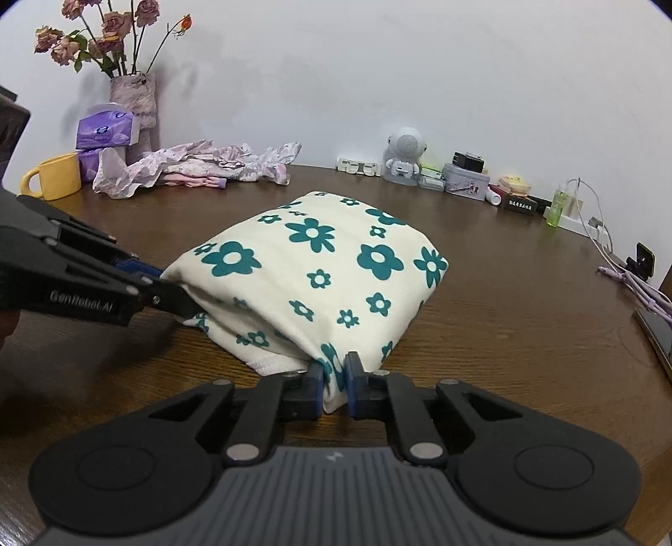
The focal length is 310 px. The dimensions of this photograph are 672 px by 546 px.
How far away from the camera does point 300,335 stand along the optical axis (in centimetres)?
13.8

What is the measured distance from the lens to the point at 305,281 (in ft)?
0.53

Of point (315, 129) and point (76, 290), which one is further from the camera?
point (315, 129)

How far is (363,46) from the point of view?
1.880ft

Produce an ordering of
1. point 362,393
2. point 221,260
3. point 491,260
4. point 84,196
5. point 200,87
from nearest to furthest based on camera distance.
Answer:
point 362,393 < point 221,260 < point 491,260 < point 84,196 < point 200,87

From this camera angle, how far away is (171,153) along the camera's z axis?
492 millimetres

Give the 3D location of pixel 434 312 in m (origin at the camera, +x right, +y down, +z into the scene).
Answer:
(0.082, 0.024, 0.254)

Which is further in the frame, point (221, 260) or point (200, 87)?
point (200, 87)

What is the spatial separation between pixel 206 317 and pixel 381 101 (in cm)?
67.3

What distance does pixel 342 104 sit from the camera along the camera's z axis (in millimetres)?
652

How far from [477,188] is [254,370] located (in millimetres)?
686

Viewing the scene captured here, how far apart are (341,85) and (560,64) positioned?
0.62 metres

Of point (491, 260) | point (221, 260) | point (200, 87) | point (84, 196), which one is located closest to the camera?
point (221, 260)

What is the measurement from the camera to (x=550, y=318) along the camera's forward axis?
0.880 feet

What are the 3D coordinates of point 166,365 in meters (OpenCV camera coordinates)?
(-0.105, 0.050, 0.169)

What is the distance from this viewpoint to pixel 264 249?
0.17 meters

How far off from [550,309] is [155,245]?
433 mm

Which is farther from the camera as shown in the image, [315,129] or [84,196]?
[315,129]

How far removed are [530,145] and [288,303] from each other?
2.753 ft

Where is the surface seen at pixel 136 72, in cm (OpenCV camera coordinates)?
(-47.1, -50.0, 49.5)

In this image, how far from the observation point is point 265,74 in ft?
2.01

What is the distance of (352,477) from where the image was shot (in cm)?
5.0
